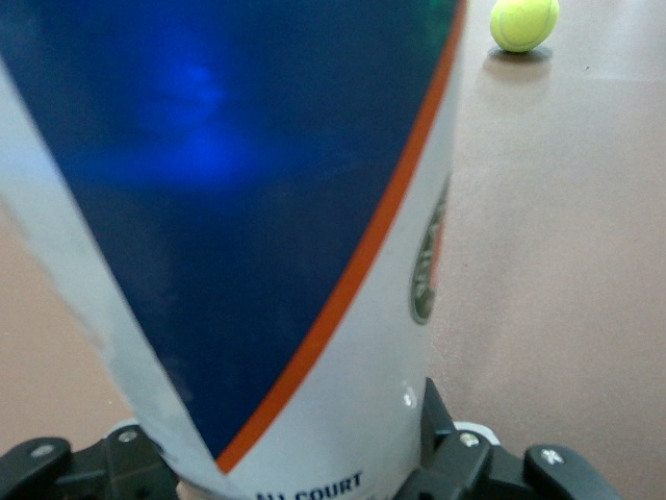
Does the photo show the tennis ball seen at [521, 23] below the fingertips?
no
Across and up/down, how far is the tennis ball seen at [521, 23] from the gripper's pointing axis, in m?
right 0.204 m; up 0.280 m
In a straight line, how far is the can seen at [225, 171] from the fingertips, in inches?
5.2 in
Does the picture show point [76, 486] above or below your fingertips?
below
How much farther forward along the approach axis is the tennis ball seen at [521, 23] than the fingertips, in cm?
28.0 cm
